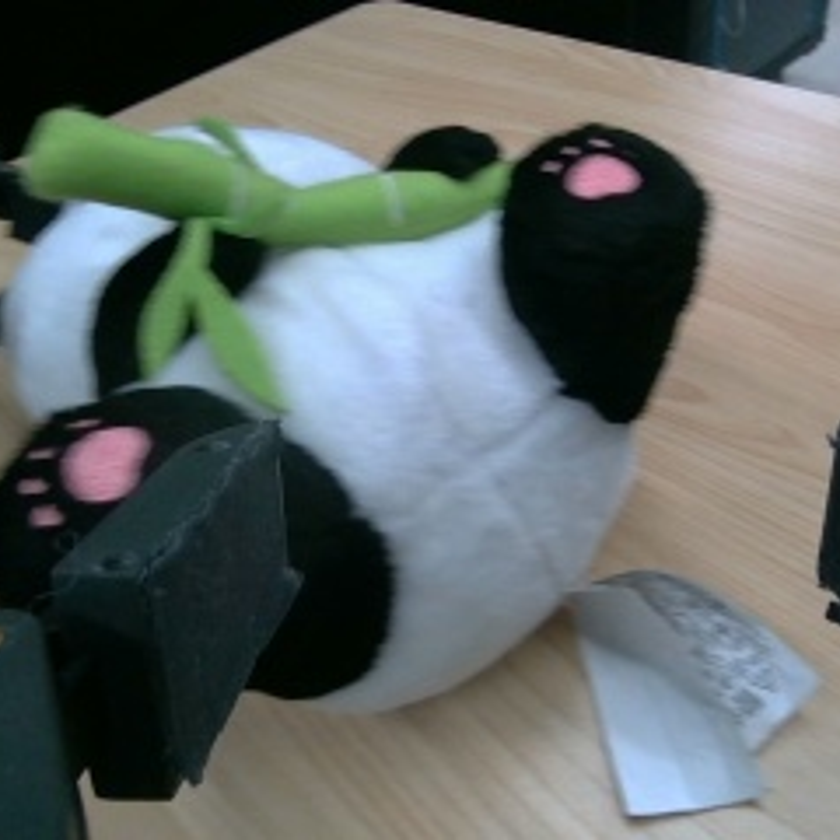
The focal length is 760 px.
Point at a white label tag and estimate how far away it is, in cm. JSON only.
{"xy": [680, 684], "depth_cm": 20.7}
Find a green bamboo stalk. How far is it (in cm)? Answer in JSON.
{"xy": [260, 194], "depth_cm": 17.0}
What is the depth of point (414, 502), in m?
0.158
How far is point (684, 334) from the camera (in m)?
0.304
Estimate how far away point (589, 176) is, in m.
0.156
